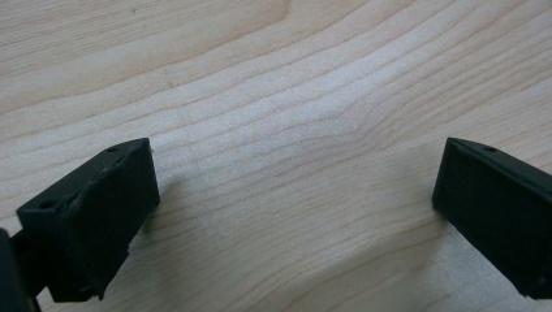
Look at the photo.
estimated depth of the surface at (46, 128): 4.2 inches
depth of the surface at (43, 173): 3.9 inches
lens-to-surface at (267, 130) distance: 4.2 inches
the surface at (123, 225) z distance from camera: 2.6 inches
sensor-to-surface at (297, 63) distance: 4.7 inches
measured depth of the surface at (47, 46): 4.7 inches
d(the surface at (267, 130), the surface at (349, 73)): 1.7 inches
